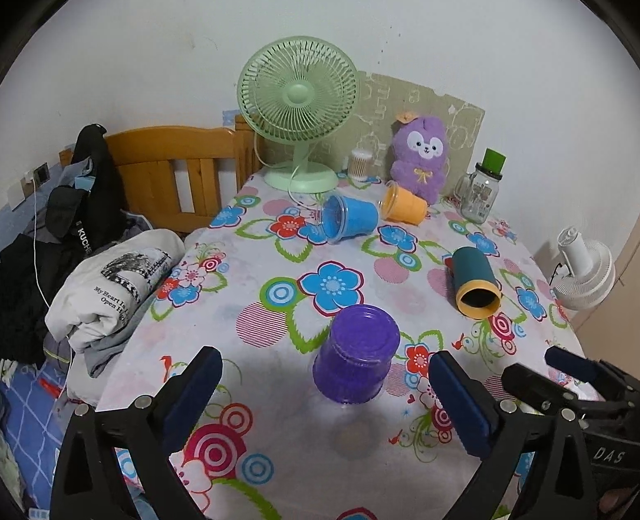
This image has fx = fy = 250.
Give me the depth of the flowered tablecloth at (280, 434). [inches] about 7 in
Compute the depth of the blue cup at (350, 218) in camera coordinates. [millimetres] about 364 mm
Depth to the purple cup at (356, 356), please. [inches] about 6 in
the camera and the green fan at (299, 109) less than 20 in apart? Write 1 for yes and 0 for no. 1
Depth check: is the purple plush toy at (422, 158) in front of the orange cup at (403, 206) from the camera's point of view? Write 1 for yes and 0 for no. 0
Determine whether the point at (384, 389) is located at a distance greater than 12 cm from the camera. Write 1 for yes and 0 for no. 1
